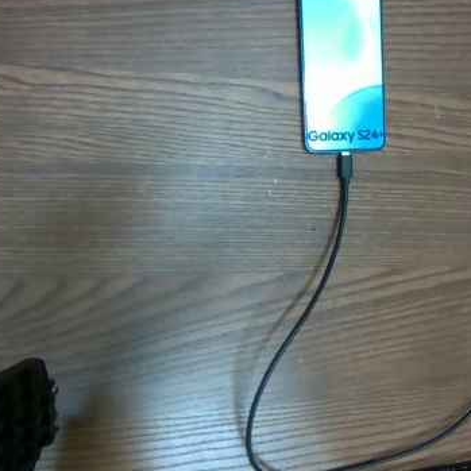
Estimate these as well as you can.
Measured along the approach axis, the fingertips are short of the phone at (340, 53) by 333 mm.
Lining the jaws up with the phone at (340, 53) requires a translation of 67 mm right and 42 mm up.
